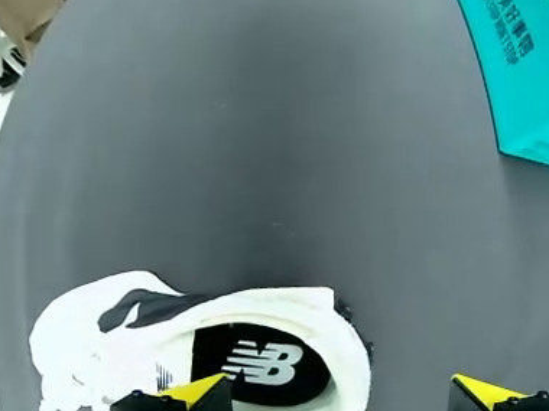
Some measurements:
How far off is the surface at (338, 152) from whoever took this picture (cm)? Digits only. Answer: 25.2
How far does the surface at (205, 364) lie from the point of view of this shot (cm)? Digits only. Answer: 18.5
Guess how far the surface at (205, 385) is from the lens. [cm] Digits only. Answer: 9.0
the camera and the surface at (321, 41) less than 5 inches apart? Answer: No.
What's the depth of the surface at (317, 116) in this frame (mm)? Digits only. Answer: 261
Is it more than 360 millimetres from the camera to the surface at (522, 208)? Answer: No.
